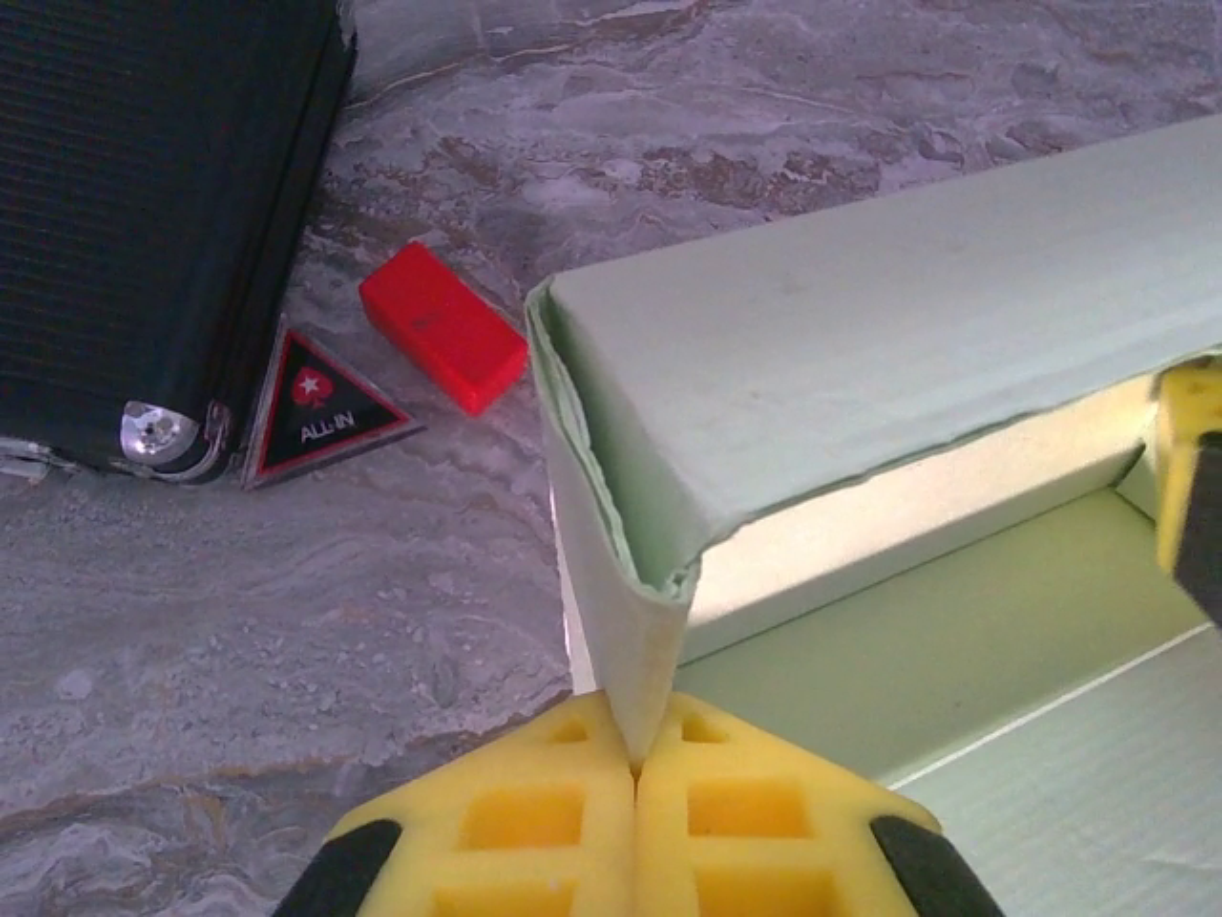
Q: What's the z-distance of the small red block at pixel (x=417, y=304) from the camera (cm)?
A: 27.6 cm
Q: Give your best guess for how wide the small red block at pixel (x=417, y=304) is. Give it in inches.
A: 1.3 in
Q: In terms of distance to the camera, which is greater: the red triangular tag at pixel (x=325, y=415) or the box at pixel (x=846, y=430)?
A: the red triangular tag
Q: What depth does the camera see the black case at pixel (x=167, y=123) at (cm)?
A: 23.7 cm
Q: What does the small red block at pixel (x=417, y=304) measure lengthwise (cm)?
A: 6.4 cm
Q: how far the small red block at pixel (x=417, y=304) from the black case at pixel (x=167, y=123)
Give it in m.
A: 0.095 m
